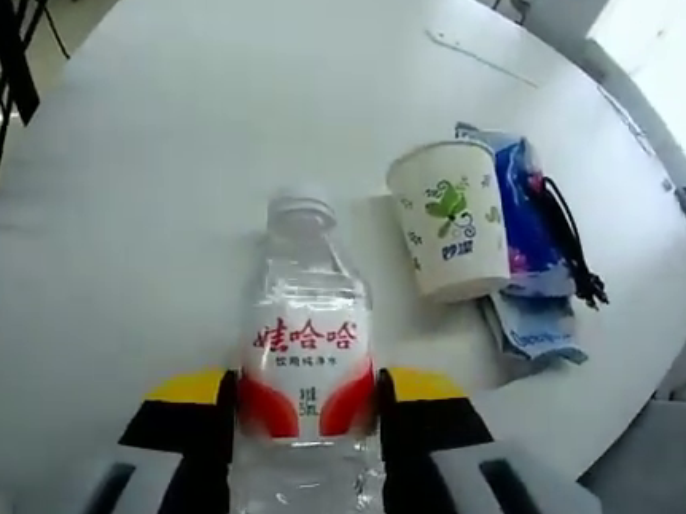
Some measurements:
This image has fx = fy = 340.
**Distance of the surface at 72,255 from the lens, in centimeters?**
13.6

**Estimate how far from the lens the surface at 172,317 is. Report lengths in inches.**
5.8

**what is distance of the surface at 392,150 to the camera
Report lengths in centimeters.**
25.8

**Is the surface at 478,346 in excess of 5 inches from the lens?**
Yes.

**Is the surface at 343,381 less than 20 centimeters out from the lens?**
Yes.

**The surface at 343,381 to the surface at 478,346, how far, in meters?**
0.133

